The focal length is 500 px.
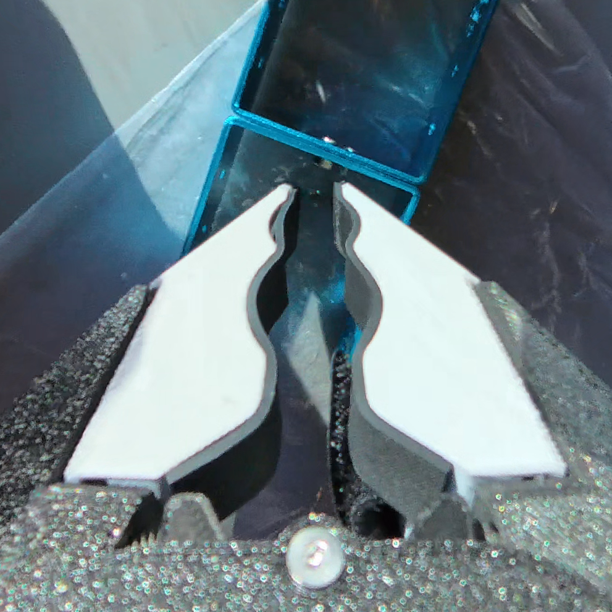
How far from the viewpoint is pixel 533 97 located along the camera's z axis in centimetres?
14.5

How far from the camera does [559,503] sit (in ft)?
0.21

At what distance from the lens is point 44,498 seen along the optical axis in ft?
0.21

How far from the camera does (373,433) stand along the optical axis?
73mm

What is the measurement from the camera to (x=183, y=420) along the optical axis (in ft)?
0.24

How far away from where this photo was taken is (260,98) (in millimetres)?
146

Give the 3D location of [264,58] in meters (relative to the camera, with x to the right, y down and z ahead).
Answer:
(-0.013, -0.074, 0.138)

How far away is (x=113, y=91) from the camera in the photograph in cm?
14.7

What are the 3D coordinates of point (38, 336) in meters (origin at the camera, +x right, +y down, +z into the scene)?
(-0.089, 0.008, 0.172)

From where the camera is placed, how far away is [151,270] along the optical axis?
6.48 inches

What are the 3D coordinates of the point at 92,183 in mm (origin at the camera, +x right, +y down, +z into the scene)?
(-68, -40, 156)

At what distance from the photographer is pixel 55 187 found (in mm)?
157
